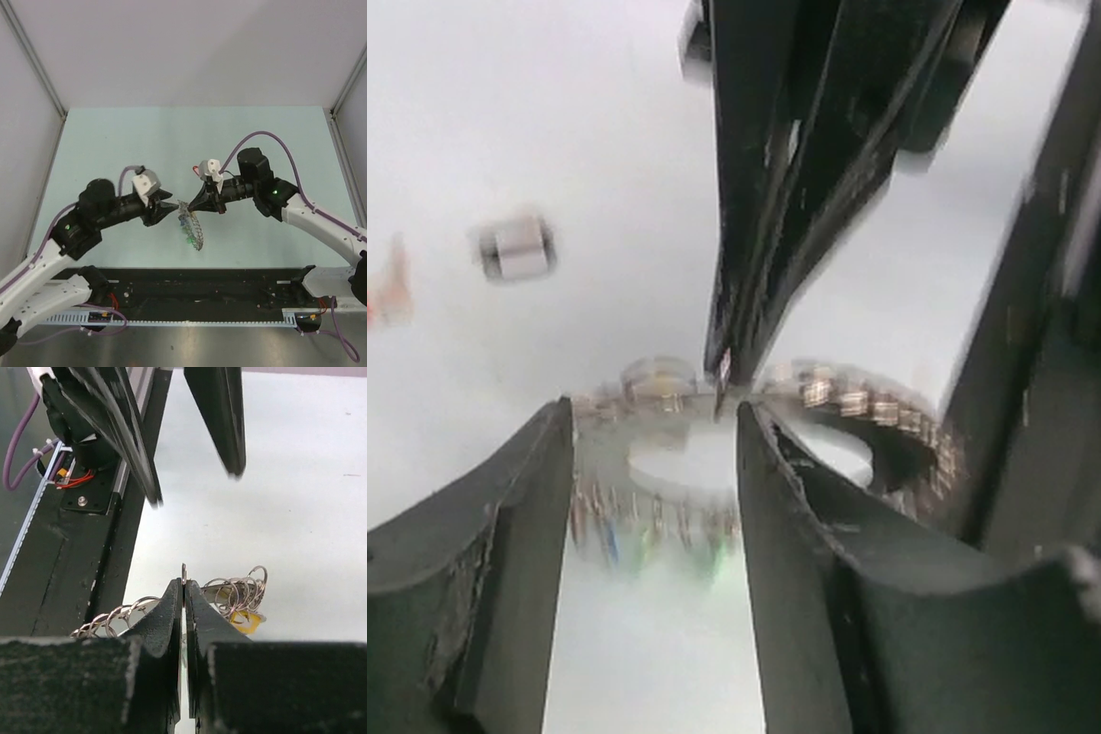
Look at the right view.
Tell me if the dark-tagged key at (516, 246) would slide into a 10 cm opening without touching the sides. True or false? True.
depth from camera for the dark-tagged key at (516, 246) 49.6 cm.
